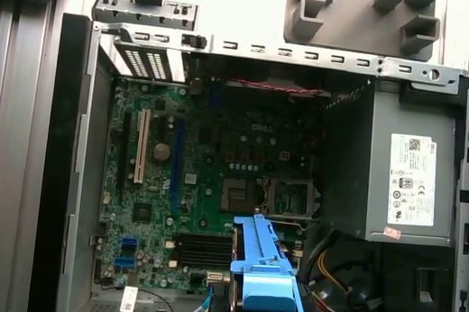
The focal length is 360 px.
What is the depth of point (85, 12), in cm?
43.8
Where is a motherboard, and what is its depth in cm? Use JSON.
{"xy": [204, 154], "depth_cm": 42.6}
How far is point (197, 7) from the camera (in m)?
0.329
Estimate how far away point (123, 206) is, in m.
0.410
